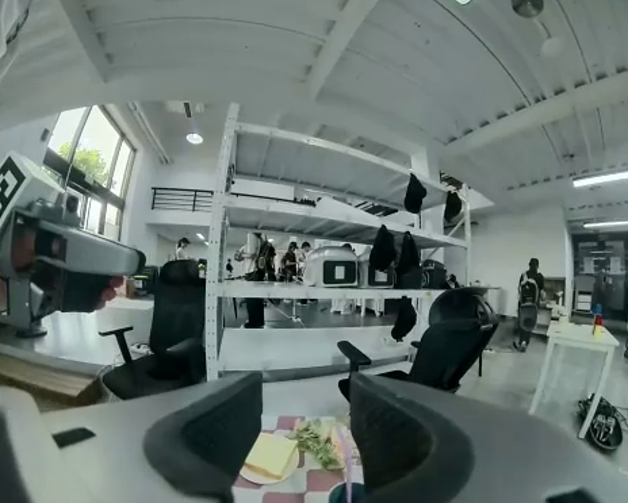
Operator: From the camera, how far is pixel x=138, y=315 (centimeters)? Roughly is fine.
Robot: The distance between the lens and pixel x=138, y=315 is 270 centimeters.
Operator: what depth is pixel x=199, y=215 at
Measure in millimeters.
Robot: Seen from the camera, pixel x=199, y=215 lies at a depth of 6347 millimeters.
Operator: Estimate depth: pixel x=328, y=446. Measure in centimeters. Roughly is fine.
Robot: Pixel x=328, y=446 is at a depth of 35 centimeters.
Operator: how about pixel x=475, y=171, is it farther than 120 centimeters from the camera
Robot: Yes.
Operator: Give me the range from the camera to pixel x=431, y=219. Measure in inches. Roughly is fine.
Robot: Relative to the camera, pixel x=431, y=219 sits at a depth of 81 inches.
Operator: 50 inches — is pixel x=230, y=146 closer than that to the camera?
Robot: Yes.
